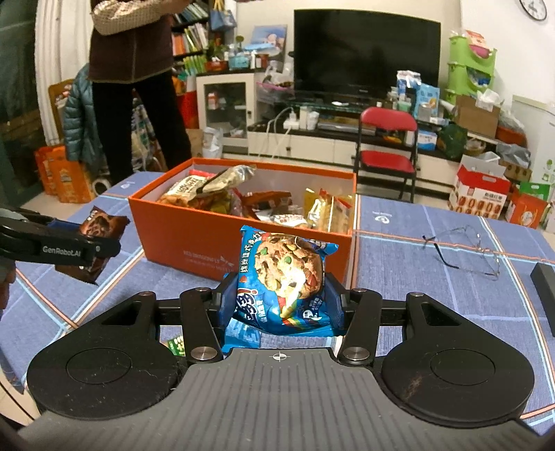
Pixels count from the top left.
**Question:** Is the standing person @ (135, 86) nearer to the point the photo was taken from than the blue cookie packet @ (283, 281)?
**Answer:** No.

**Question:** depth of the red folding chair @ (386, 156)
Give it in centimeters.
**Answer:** 123 cm.

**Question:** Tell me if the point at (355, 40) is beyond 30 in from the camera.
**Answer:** Yes.

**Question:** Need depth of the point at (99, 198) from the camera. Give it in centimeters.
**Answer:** 53 cm.

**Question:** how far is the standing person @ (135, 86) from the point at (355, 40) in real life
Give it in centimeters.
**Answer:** 136 cm.

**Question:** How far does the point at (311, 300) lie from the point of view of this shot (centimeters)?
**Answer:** 12 cm.

